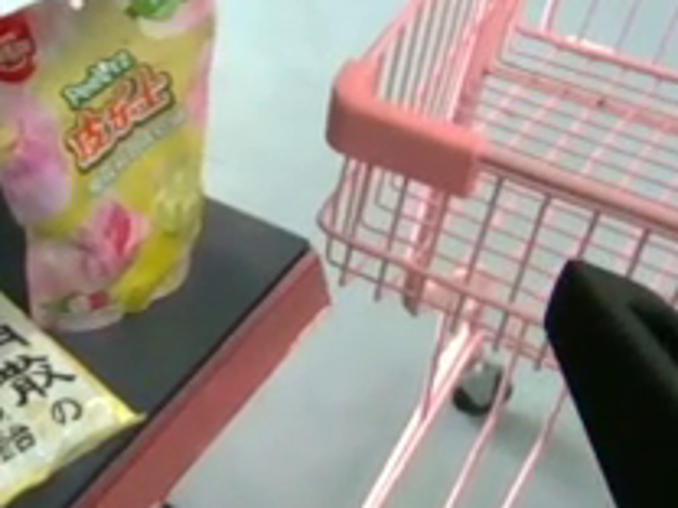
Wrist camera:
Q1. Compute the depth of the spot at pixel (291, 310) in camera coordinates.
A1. Roughly 72.2 centimetres from the viewpoint.

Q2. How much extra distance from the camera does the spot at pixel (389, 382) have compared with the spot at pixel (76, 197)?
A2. Depth difference is 73.3 centimetres.

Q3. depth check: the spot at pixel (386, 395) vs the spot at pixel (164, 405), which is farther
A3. the spot at pixel (386, 395)

